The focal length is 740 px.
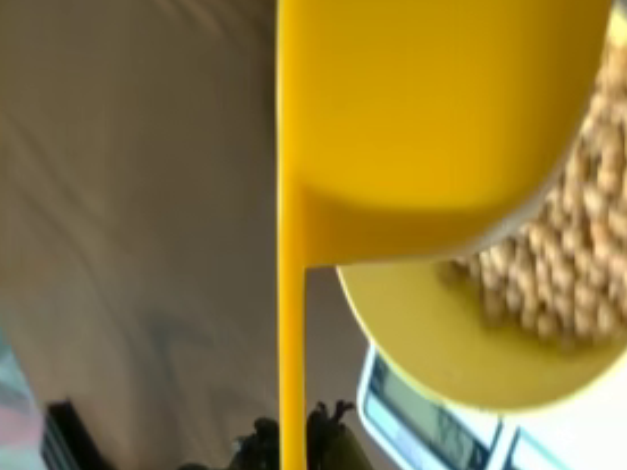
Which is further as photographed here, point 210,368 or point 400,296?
point 210,368

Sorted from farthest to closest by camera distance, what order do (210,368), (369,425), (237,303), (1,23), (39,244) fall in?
(1,23), (39,244), (210,368), (237,303), (369,425)

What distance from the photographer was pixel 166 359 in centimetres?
52.0

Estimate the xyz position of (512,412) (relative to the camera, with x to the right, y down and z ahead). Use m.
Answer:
(0.049, 0.044, 0.186)

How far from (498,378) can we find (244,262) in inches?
9.63

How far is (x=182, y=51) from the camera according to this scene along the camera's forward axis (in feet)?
1.588

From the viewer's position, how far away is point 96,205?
2.012 feet

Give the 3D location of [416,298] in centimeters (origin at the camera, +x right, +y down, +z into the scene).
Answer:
(3.3, 2.0, 24.0)

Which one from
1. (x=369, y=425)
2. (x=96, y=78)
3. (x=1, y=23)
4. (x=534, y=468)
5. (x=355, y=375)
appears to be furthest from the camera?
(x=1, y=23)

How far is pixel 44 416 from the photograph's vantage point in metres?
0.701

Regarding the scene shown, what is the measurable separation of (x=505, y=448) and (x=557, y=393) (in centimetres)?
9.7

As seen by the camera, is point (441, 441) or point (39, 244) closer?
point (441, 441)

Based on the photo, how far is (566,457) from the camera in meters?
0.247

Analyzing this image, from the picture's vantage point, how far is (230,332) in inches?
17.77

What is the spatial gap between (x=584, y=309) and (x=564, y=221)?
2.6 cm

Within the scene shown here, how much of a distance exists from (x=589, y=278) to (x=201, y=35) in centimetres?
32.6

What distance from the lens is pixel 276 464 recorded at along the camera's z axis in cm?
8.8

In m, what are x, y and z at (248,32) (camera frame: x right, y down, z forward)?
(-0.038, -0.117, 0.422)

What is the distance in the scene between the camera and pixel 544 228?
217mm

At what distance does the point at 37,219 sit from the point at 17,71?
168 mm

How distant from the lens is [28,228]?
76.4cm

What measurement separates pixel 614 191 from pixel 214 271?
301 mm

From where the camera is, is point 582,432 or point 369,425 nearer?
point 582,432
